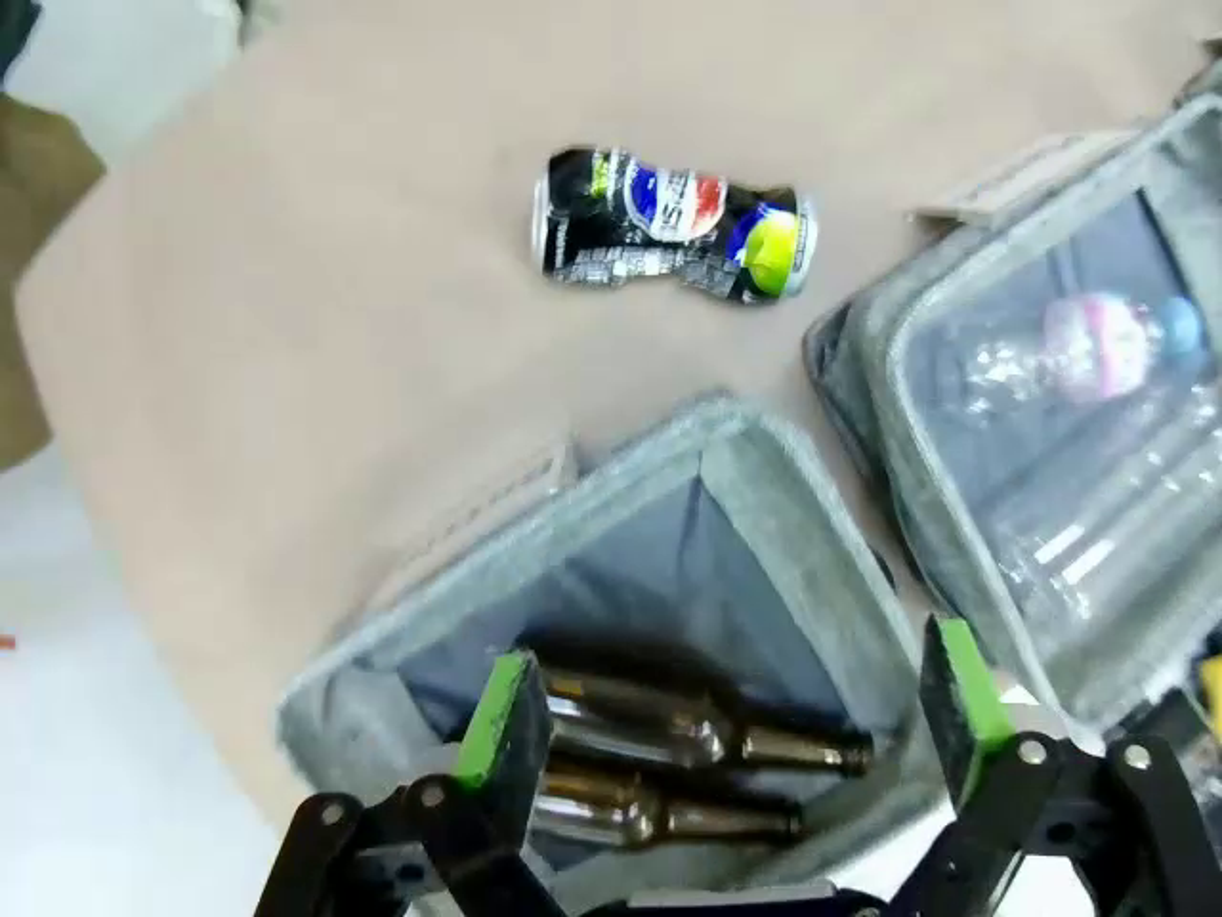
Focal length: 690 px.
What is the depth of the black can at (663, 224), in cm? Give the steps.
Actual size ≈ 12.9 cm
Edges: (534, 209), (815, 243)
Size in pixels = √((815 - 534)² + (243 - 209)²) = 283 px
Distance from the camera = focal length × actual size / size in pixels = 690 × 12.9 / 283 = 31.5 cm
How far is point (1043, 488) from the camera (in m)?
0.329
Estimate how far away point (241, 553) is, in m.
0.383
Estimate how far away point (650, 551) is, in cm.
35.8
